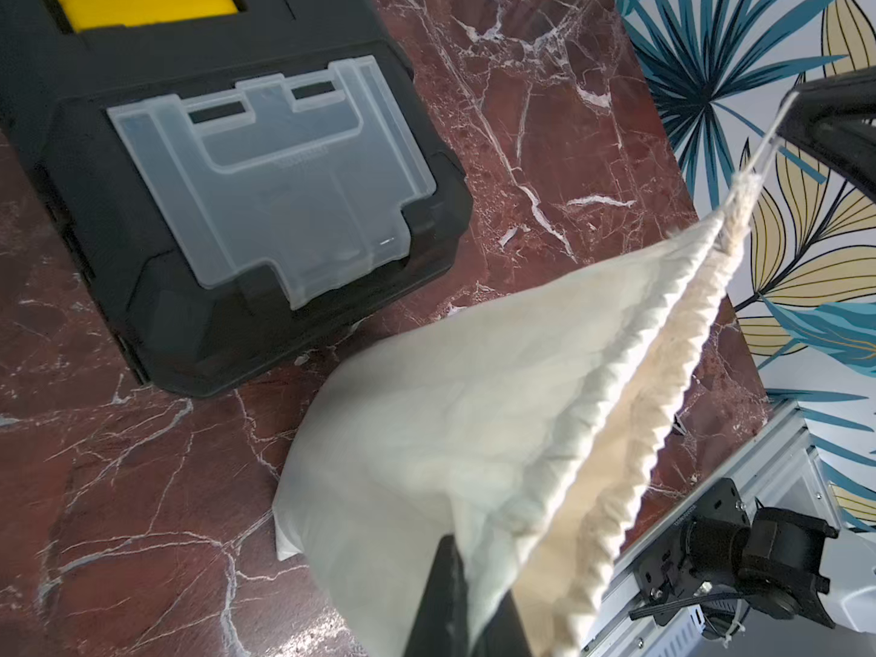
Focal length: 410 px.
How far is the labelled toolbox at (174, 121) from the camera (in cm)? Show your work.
True span: about 19.1 cm
Endpoints: (40, 195), (375, 13)
Span in the image = sqrt((375 - 40)^2 + (195 - 13)^2) = 381 px
Depth = focal length * true span / span in the image = 410 * 19.1 / 381 = 20.6 cm
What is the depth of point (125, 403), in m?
0.30
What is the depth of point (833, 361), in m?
0.60
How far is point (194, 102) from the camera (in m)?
0.19
